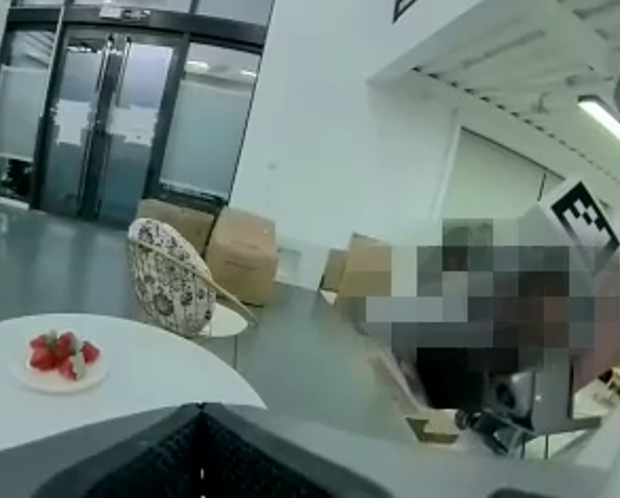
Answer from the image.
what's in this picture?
A tilted indoor view shows red strawberries on a white table, a floral-patterned chair, cardboard boxes by the wall, glass doors at the back and a pixelated area on the right.
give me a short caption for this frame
Strawberries on a white table in a bright room with a patterned chair and cardboard boxes.
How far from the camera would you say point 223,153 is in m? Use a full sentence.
The z-distance from the camera to point 223,153 is 3.56 m.
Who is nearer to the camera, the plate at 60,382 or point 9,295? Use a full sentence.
Between the plate at 60,382 and point 9,295, the one more in the foreground is the plate at 60,382.
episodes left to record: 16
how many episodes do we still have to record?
16 episodes
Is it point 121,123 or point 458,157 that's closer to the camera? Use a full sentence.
Looking at point 121,123 and point 458,157, what sits nearer the lens is point 121,123.
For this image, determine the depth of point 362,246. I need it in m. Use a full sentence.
From the lens, point 362,246 is about 3.74 m away.
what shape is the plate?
round
